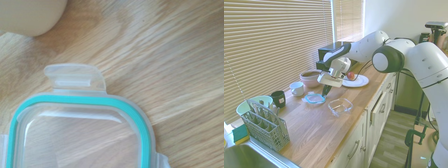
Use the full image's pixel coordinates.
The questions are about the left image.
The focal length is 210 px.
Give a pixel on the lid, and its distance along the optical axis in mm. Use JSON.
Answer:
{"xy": [80, 133], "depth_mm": 191}

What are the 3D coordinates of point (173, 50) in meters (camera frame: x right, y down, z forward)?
(0.043, -0.026, 0.157)

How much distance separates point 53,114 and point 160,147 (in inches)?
4.39

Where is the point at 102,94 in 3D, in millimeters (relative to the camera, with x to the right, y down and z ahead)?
(-10, 7, 182)

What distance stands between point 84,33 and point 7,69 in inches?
4.66

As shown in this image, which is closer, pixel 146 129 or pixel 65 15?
pixel 146 129

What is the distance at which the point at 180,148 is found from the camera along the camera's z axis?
147 mm

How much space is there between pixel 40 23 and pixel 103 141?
12.9 cm

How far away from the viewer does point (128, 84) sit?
0.172 meters

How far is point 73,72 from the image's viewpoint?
0.657 feet

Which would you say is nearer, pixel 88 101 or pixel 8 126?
pixel 88 101

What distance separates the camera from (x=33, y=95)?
0.224 metres

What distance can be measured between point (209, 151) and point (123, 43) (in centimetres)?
10.4

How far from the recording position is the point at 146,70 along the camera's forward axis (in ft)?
0.543

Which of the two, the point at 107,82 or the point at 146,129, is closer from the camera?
the point at 146,129

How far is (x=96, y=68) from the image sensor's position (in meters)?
0.190

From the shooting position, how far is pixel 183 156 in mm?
145

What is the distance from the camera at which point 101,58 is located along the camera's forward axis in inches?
7.41
